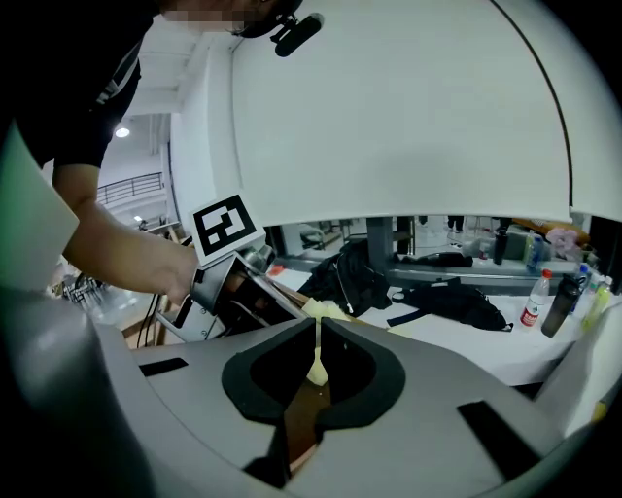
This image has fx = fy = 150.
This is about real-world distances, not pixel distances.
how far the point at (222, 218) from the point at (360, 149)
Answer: around 21.6 inches
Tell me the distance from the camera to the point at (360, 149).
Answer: around 18.8 inches
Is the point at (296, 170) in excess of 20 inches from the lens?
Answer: yes
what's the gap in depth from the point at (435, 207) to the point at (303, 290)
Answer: around 13.5 inches
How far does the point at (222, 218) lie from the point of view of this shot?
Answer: around 4.8 inches
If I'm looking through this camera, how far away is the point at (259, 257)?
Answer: around 5.9 inches
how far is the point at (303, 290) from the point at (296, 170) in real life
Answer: around 23.6 inches
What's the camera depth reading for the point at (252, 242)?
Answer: around 5.0 inches
